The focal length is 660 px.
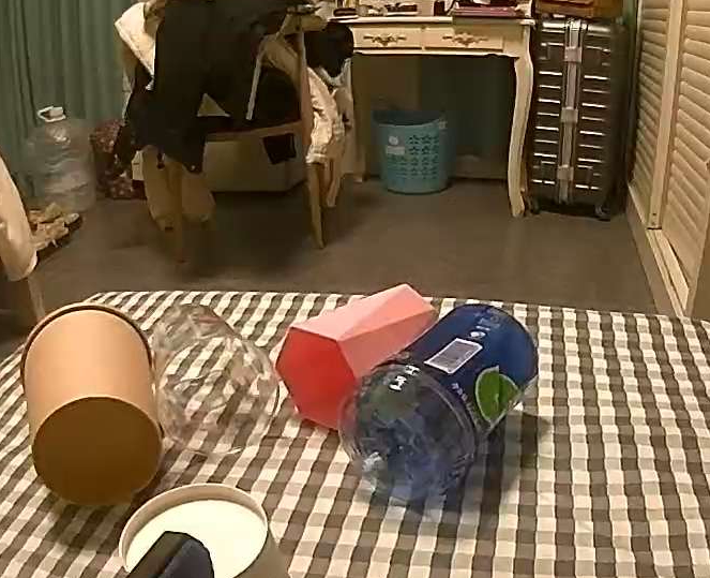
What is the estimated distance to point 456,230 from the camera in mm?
2226

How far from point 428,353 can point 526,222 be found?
2.04 m

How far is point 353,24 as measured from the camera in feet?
7.30

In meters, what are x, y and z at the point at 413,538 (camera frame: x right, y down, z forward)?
(0.026, 0.120, 0.302)

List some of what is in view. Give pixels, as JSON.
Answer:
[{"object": "clear glass", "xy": [213, 376]}]

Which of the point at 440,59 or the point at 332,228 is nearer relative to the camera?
the point at 332,228

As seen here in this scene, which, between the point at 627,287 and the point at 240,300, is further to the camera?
the point at 627,287

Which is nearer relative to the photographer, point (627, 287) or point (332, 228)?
point (627, 287)

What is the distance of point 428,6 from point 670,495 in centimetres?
224.1

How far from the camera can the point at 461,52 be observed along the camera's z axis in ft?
7.08

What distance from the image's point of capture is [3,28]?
3174mm

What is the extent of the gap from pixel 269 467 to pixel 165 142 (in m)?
1.58

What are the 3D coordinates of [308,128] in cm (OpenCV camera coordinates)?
(-14.8, -47.7, 193.6)

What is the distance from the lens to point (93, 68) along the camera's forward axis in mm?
3181

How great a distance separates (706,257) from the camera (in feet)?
3.65

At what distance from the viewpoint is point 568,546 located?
28.5 cm

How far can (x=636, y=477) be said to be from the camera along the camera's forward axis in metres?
0.32

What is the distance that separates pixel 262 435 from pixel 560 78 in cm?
204.5
